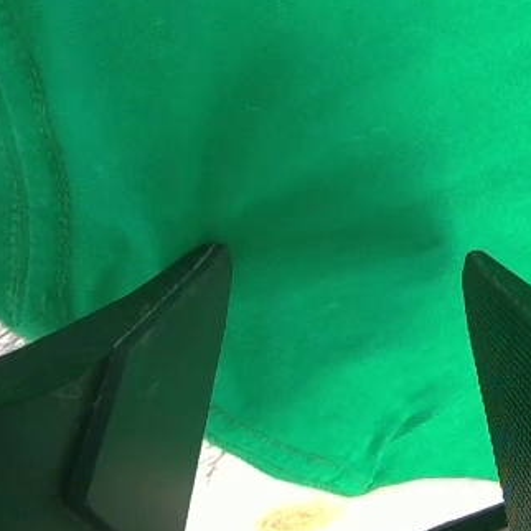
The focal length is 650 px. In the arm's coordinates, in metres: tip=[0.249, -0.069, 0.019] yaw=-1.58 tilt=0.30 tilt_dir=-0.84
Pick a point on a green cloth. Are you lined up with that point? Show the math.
Green cloth: at (350, 33)
Going straight down, the gripper lands at: (335, 246)
Error right in the picture ≈ 0.004 m
Error up in the picture ≈ 0.054 m
Picture right, in the arm's axes = (cos(yaw), sin(yaw)) = (cos(-1.58), sin(-1.58)) = (-0.009, -1.000)
Picture up, in the arm's axes = (-sin(yaw), cos(yaw)) = (1.000, -0.009)
Move = error right * picture right + error up * picture up = 0.004 * (-0.009, -1.000) + 0.054 * (1.000, -0.009) = (0.054, -0.004) m
New position = tip + move = (0.249, -0.069) + (0.054, -0.004) = (0.303, -0.073) m
Distance to move = sqrt(0.054^2 + (-0.004)^2) = 0.054 m
Lined up (within 0.02 m)? 0.054 >= 0.02, so no
